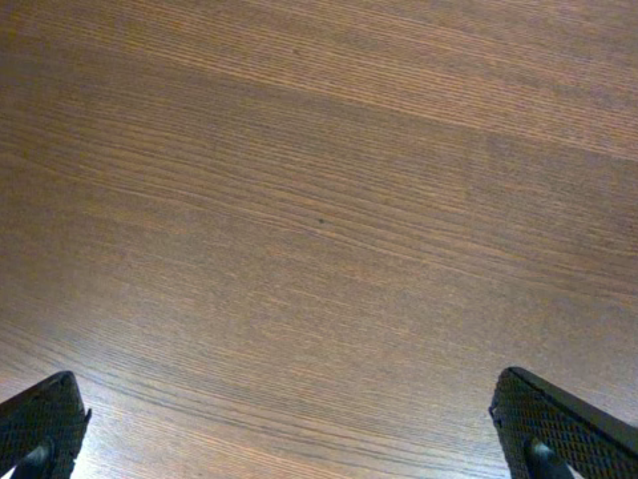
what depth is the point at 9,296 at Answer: 34.6 cm.
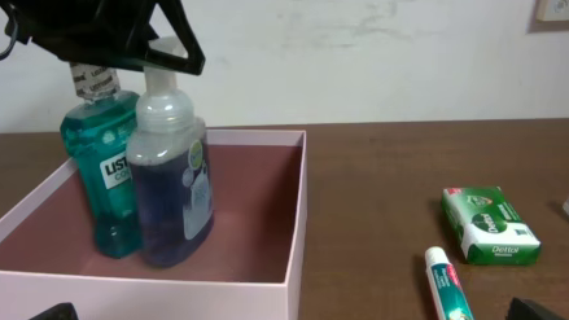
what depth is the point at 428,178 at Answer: 48.2 cm.
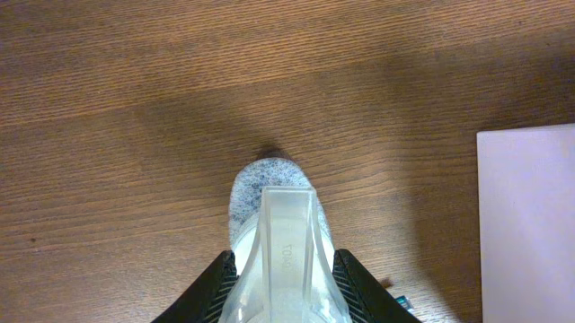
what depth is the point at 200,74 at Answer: 23.0 cm.
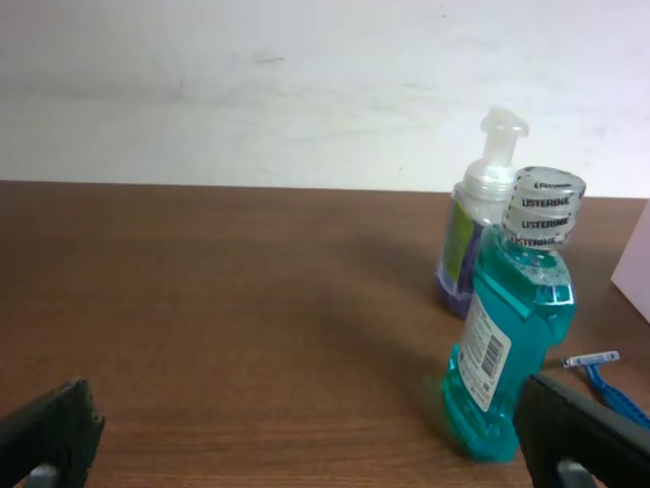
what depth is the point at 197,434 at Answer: 27.6 cm.
